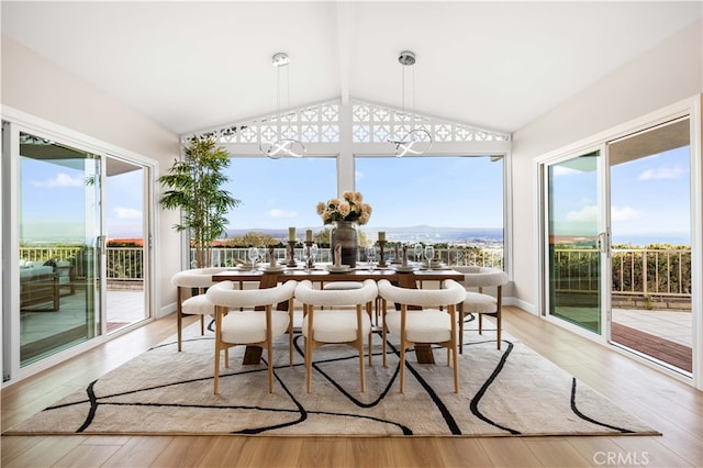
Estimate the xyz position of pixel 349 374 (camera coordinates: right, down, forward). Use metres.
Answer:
(-0.01, 1.09, 2.54)

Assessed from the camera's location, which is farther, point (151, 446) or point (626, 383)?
point (626, 383)

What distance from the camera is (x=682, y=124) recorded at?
8.64ft

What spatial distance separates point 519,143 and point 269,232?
157 inches

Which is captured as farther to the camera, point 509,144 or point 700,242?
point 509,144

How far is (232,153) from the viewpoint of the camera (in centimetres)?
491

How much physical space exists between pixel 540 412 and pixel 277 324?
5.80 ft

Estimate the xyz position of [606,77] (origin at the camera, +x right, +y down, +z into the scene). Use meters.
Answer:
(2.45, -1.50, 3.14)

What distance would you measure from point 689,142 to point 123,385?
4.71 metres

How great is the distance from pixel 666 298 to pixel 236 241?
6.20 meters

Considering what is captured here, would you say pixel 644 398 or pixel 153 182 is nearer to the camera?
pixel 644 398

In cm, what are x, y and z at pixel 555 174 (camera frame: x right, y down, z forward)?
(257, -75, 413)

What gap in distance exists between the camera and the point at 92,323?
11.0 ft

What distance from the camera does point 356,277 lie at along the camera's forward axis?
267 cm

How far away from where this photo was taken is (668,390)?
2.28m

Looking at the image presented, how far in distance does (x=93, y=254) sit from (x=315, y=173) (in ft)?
9.87

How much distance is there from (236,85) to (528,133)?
154 inches

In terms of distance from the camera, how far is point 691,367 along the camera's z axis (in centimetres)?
262

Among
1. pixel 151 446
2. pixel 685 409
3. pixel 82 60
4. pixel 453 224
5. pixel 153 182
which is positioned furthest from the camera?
pixel 453 224

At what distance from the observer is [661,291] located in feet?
14.7

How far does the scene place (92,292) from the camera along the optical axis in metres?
3.36

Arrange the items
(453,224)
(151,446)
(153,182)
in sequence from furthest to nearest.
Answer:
1. (453,224)
2. (153,182)
3. (151,446)

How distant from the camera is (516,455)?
1.62 m
